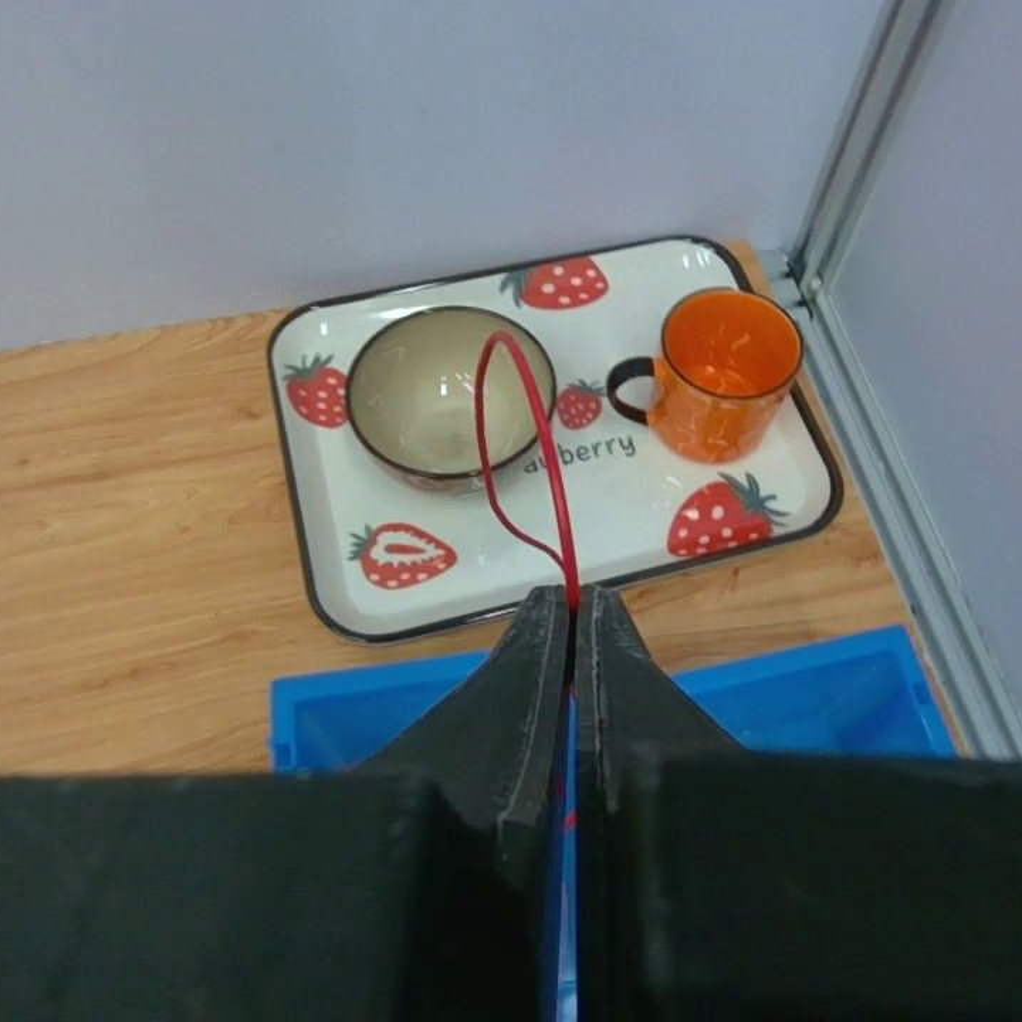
If the robot picked up the strawberry tray located at (419, 569), it would carry it to the orange mug by moving it to the right in the frame.
Since the blue bin located at (829, 697) won't move, the strawberry tray located at (419, 569) must go to the right in the image to meet it.
From the camera's view, relative to the blue bin located at (829, 697), the bowl located at (419, 356) is on the left.
